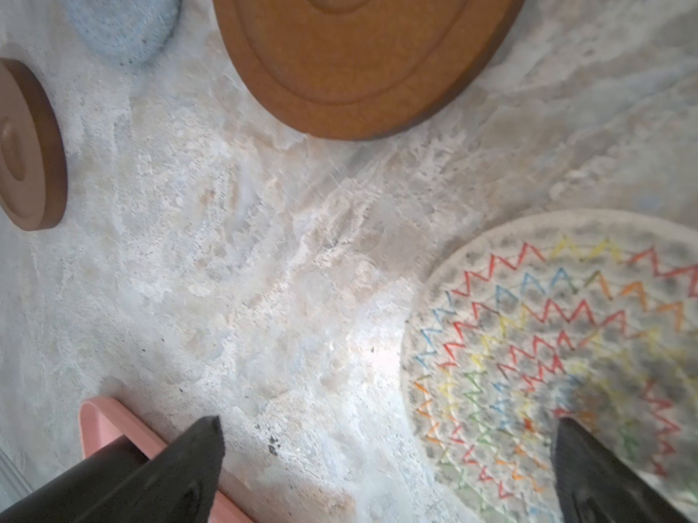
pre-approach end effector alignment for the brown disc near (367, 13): left by 0 inches, then up by 4 inches
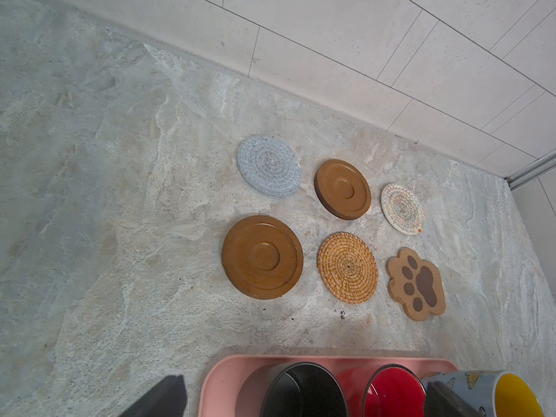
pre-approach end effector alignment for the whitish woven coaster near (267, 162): left by 2 inches, then up by 0 inches
